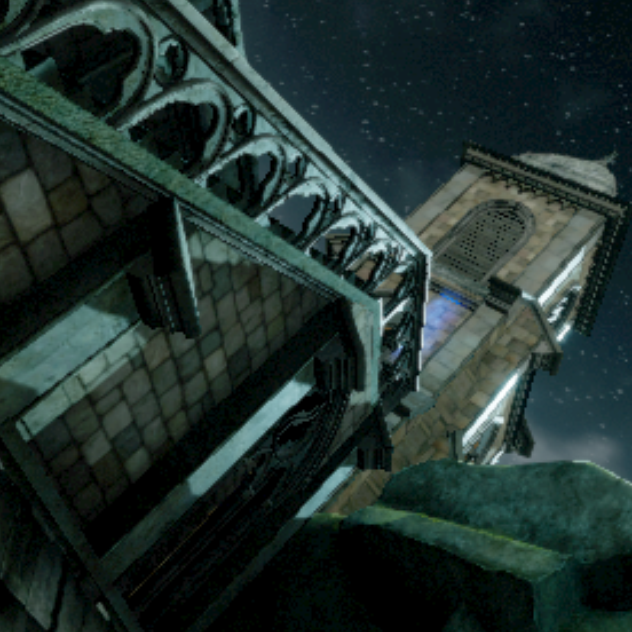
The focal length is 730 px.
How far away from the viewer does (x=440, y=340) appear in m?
18.7

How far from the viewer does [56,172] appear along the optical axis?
17.9 feet

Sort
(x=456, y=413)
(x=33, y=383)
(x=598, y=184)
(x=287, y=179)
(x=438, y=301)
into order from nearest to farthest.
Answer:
1. (x=33, y=383)
2. (x=287, y=179)
3. (x=456, y=413)
4. (x=438, y=301)
5. (x=598, y=184)

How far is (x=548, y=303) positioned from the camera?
2175cm

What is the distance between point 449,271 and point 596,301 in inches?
283

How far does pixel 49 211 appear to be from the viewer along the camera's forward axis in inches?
219

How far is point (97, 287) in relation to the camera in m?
5.73

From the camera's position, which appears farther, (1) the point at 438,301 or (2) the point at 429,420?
(1) the point at 438,301

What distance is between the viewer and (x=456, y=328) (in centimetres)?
1888

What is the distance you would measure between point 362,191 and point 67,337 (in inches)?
168

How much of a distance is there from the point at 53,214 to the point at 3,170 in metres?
0.58

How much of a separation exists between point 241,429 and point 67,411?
2.43 metres

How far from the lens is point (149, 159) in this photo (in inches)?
232

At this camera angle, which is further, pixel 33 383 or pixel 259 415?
pixel 259 415

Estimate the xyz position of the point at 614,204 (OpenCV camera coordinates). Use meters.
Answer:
(9.09, -3.34, 22.74)

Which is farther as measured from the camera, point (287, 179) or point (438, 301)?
point (438, 301)

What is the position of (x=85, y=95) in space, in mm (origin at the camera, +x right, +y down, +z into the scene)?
(-1702, -1623, 5436)

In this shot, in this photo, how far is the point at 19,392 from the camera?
5567 mm

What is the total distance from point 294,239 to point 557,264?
48.7 feet

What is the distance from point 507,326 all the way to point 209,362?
13.1 metres

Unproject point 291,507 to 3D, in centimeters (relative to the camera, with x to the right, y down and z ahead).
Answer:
(-38, 301, 1134)

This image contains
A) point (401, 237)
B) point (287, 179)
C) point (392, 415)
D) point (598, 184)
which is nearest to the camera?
point (287, 179)

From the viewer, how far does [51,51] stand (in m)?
7.82
